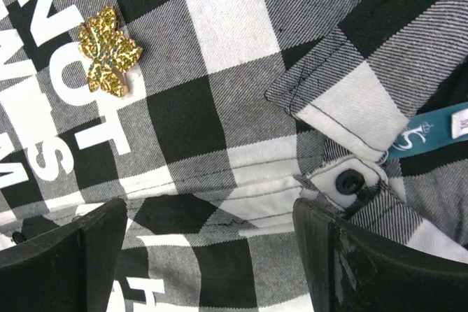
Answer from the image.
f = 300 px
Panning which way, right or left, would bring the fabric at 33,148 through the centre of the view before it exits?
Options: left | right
left
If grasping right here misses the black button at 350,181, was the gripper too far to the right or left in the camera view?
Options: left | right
left
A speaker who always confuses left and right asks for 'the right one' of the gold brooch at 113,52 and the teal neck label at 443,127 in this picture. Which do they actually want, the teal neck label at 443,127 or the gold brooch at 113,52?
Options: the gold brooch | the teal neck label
the gold brooch
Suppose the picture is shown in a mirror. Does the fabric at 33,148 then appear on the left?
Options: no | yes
no
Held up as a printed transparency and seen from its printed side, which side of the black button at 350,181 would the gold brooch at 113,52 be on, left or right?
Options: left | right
left
